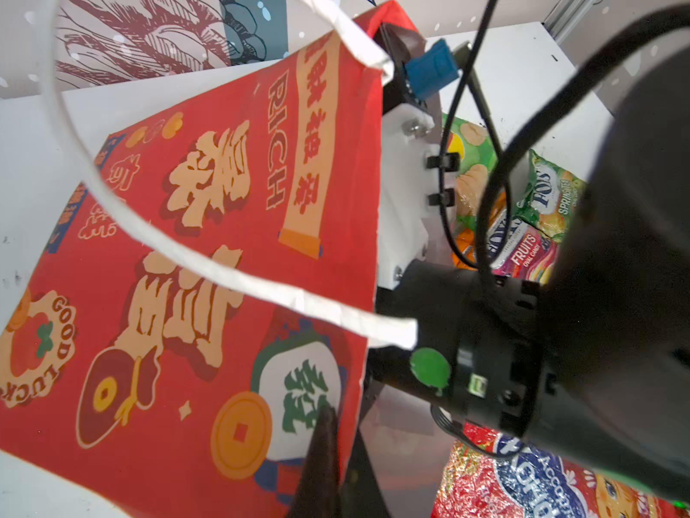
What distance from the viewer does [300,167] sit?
0.117m

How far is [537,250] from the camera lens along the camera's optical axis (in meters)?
0.354

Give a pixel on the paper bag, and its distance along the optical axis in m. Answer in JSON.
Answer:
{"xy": [199, 350], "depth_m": 0.122}

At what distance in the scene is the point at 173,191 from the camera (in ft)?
0.551

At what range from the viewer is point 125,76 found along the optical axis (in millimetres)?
369

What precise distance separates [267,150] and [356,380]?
3.99 inches

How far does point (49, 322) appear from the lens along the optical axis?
0.183m

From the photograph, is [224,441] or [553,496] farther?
[553,496]

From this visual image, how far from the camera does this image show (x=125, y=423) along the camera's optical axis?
13.1cm

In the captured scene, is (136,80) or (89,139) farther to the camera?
(136,80)

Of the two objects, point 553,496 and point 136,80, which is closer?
point 553,496

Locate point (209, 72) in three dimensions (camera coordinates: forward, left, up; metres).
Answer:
(0.391, 0.188, 0.241)

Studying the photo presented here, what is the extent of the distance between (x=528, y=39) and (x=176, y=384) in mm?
747

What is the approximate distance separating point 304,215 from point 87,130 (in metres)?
0.384

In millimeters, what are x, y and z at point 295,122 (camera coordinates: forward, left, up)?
(124, 22, 55)

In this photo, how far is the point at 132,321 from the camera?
0.149 meters

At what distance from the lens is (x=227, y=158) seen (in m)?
0.151

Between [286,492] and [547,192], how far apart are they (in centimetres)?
43.8
